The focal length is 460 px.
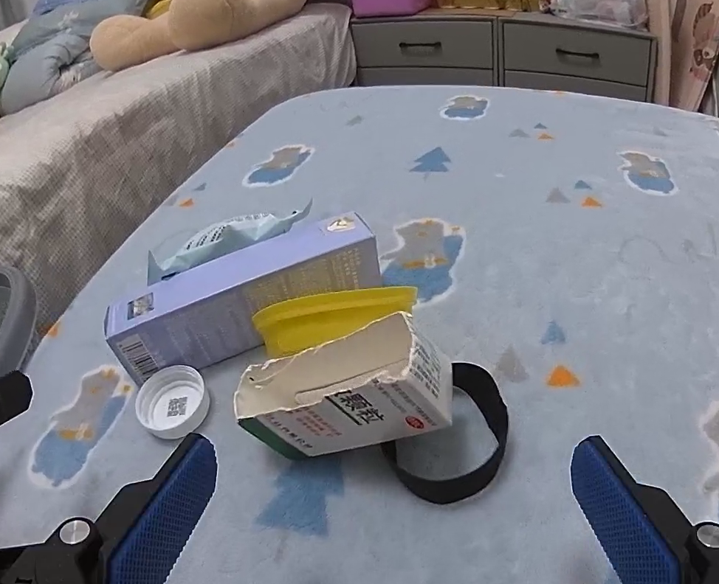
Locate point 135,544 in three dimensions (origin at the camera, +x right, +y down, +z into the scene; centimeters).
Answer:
(-4.4, 4.7, 6.9)

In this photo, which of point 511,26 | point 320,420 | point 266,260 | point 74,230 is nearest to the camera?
point 320,420

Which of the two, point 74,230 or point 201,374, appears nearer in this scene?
point 201,374

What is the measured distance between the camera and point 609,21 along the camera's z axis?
39.39 inches

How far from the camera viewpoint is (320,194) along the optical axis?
14.33 inches

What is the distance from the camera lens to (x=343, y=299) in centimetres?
17.6

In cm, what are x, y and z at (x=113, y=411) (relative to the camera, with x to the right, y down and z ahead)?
(-14.0, 6.5, 22.2)

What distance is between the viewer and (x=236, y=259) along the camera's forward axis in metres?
0.234

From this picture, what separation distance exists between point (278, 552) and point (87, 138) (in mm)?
662

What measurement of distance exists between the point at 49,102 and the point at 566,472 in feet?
4.829

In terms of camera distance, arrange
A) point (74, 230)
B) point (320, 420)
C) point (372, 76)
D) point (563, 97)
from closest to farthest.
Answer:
point (320, 420), point (563, 97), point (74, 230), point (372, 76)

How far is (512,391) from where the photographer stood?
7.78 inches

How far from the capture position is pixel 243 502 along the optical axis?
17.4 cm

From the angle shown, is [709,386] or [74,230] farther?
[74,230]

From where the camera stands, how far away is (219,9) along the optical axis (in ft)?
2.682

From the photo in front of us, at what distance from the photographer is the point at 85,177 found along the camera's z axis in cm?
57.8

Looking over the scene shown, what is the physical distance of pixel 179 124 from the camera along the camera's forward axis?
74.2 centimetres

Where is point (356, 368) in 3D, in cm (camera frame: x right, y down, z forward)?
(-0.1, 2.6, 15.1)

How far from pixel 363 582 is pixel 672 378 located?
0.173 m

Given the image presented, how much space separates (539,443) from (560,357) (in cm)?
5.1

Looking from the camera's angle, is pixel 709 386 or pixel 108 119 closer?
pixel 709 386

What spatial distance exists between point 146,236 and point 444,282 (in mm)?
262

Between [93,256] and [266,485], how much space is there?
0.575m
